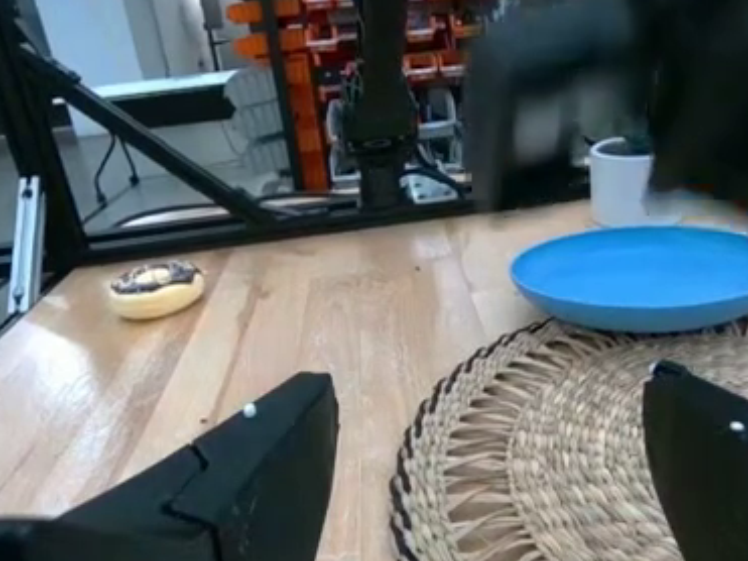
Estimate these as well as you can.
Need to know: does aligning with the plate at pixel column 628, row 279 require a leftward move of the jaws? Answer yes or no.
No.

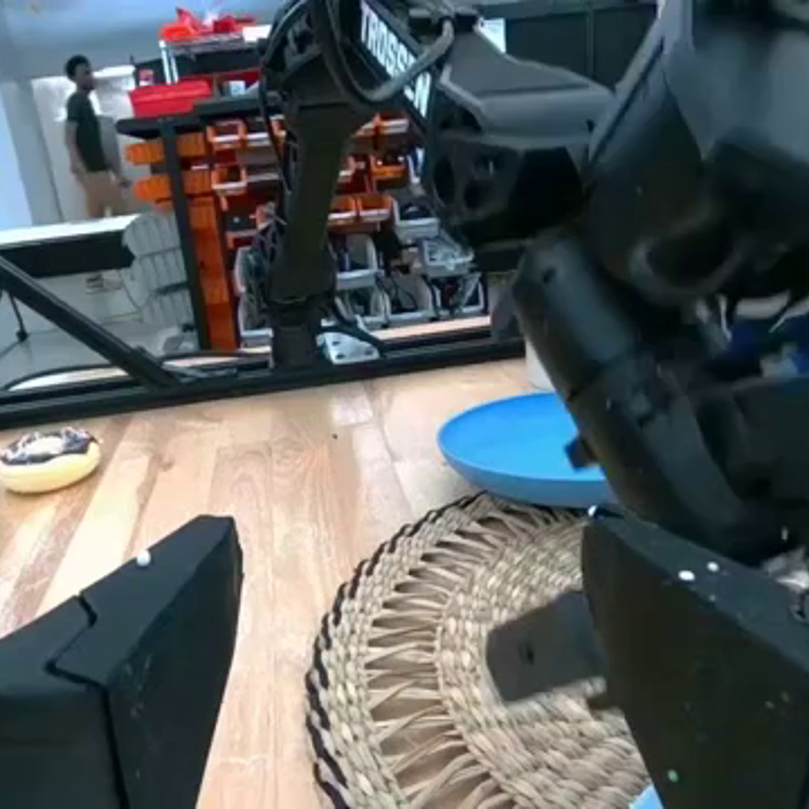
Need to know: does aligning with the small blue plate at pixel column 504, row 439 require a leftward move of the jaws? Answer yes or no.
No.

